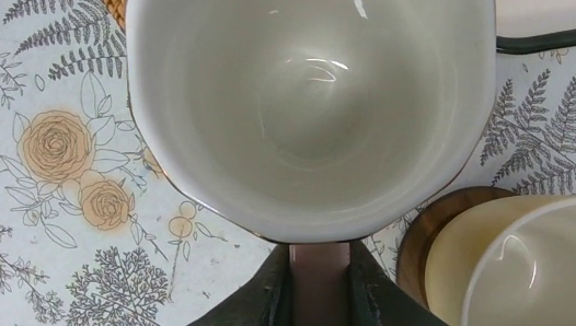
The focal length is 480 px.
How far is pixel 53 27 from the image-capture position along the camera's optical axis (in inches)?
10.60

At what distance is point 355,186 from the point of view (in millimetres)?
123

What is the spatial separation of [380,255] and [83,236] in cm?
16.1

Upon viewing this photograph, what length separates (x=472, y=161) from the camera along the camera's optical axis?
0.811 feet

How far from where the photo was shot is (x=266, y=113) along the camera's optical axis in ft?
0.461

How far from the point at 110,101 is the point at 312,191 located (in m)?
0.178

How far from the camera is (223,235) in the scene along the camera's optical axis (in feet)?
0.844

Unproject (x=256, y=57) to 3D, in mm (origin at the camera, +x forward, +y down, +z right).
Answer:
(133, -29, -8)

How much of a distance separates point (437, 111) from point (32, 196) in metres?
0.234

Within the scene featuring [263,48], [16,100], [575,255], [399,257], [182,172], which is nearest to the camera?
[182,172]

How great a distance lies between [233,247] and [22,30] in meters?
0.164

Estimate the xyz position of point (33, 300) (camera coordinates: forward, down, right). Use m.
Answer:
(0.265, 0.076, -0.139)

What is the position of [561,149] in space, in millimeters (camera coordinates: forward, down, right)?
(244, -8, 147)

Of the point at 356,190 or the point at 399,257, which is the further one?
the point at 399,257

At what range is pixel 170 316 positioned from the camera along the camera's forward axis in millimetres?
258

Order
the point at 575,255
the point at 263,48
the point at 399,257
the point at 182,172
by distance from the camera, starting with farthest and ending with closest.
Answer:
the point at 399,257, the point at 575,255, the point at 263,48, the point at 182,172

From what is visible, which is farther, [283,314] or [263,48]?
[263,48]

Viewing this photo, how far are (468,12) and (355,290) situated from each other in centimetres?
6.8

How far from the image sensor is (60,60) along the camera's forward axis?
26.8 centimetres

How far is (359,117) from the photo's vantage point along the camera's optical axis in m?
0.141

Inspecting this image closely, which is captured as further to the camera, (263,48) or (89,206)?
(89,206)

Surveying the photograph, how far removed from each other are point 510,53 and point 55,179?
0.816 feet

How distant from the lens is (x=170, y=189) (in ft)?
0.854
